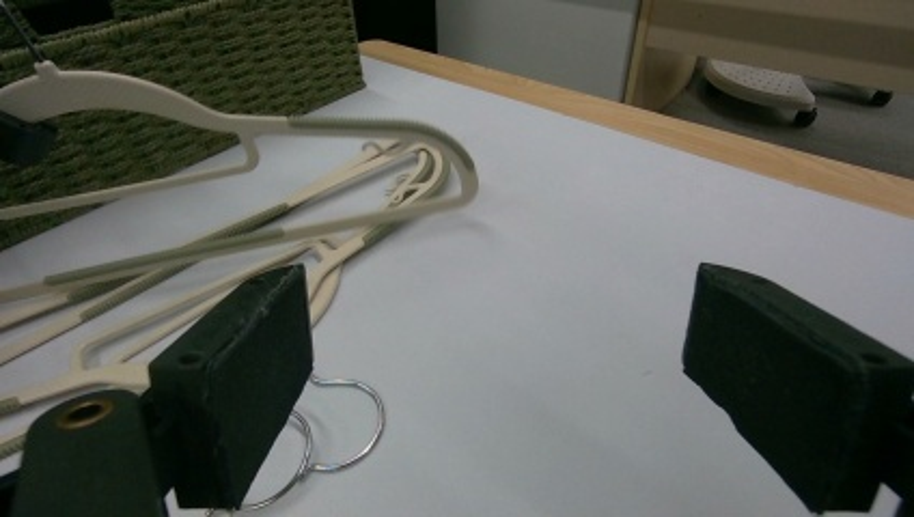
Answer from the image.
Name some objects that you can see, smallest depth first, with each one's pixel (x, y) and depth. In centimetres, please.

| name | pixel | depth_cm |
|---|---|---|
| silver metal ring | [322, 468] | 21.2 |
| green woven basket | [248, 57] | 42.2 |
| office chair | [753, 85] | 160.9 |

